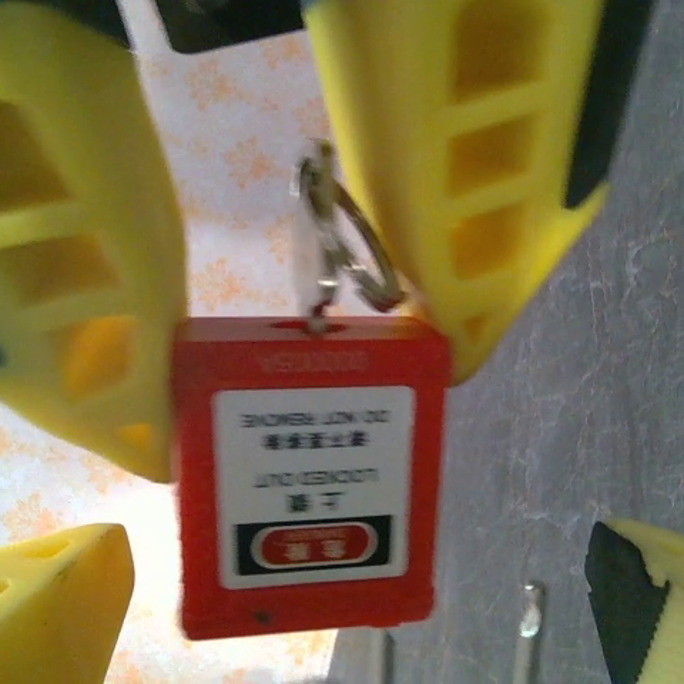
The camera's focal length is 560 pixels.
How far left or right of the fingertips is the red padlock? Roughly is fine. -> Left: 5 millimetres.
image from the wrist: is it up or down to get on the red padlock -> Up.
